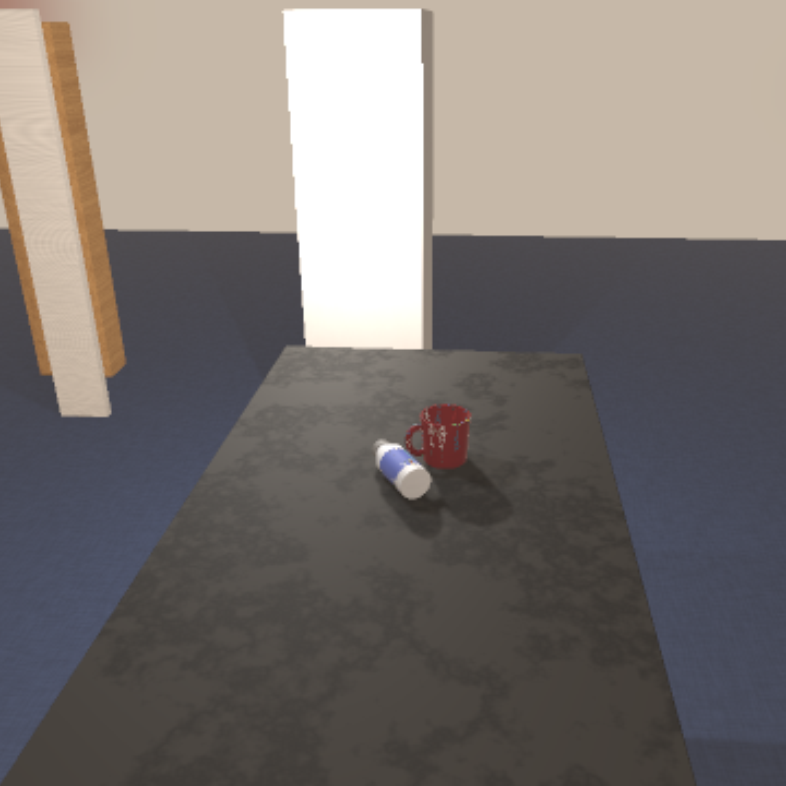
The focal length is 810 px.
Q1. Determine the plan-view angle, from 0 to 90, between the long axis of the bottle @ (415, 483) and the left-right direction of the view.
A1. 65°

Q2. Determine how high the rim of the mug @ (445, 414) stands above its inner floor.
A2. 68 mm

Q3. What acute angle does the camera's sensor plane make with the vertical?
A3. 24°

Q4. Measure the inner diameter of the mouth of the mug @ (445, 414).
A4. 70 mm

